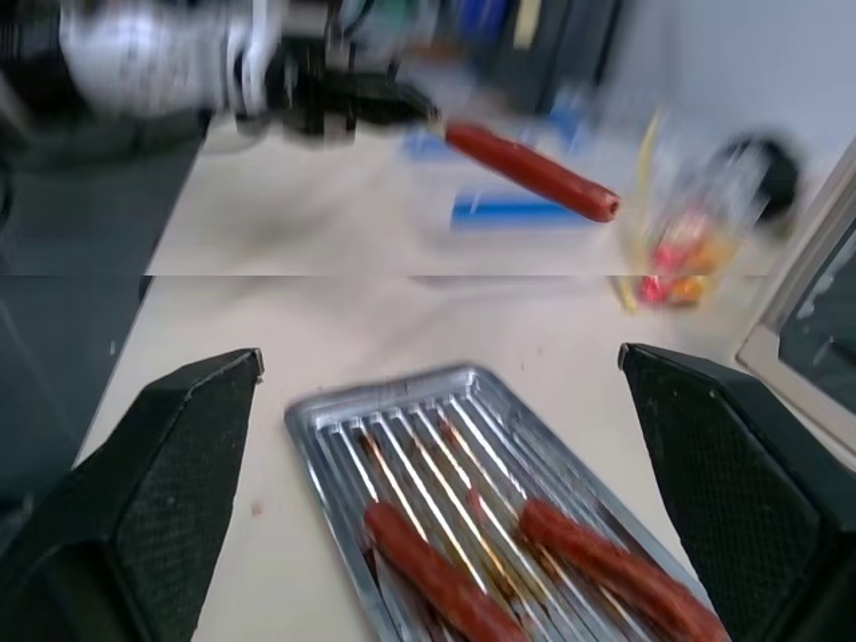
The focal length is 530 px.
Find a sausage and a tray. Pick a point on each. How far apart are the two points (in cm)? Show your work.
Sausage: pixel (444, 585), depth: about 21.5 cm
Tray: pixel (444, 444), depth: about 29.9 cm
Gap across the image: about 3.8 cm
Depth gap = 29.9 - 21.5 = 8.4 cm
Straight-line distance = sqrt(gap across the image^2 + depth gap^2) = sqrt(3.8^2 + 8.4^2) = 9.2 cm
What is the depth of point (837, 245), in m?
0.321
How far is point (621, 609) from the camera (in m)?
0.228
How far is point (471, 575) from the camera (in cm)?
23.2
